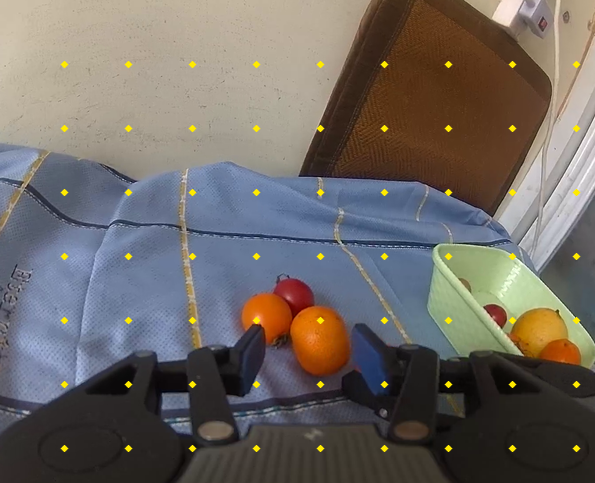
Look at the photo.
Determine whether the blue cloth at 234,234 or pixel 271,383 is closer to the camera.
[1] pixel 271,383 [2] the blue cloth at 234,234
1
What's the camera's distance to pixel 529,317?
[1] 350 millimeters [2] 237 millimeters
2
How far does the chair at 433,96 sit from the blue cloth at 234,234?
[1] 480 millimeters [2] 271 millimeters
2
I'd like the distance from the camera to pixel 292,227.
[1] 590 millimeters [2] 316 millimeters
2
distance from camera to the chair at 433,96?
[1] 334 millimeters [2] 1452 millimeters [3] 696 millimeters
1
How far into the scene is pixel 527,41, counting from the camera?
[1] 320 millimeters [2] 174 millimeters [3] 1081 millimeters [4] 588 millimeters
1
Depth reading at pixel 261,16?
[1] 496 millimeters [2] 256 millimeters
2
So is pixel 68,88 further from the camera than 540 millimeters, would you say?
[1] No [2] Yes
1
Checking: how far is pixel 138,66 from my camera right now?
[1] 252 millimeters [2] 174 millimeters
1
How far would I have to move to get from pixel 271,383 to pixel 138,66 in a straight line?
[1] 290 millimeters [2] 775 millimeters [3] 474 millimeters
1
